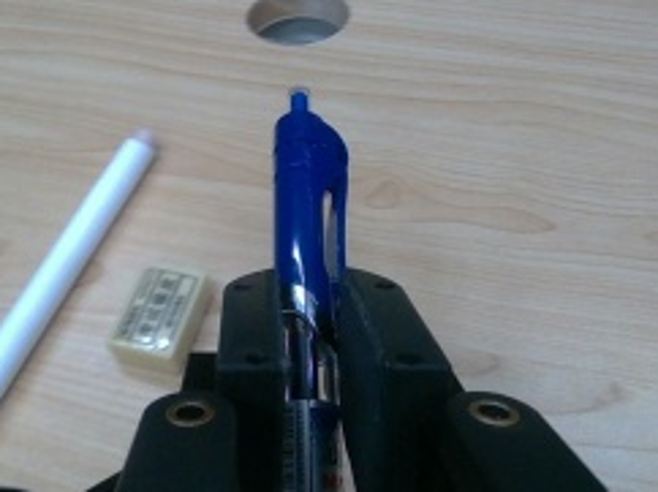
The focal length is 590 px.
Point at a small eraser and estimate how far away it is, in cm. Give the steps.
Pixel: (159, 305)
Endpoints: (141, 361), (189, 267)
Size in the image = √((189 - 141)² + (361 - 267)²) = 106 px
Real size ≈ 3.4 cm
Depth = focal length · real size / size in the image = 590 · 3.4 / 106 = 18.9 cm
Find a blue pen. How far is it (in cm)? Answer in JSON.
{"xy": [305, 216], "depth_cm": 10.1}
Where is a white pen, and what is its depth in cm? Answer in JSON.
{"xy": [36, 303], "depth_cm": 19.2}
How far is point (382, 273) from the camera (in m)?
0.197
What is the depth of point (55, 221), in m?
0.225
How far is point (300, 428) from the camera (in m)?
0.087
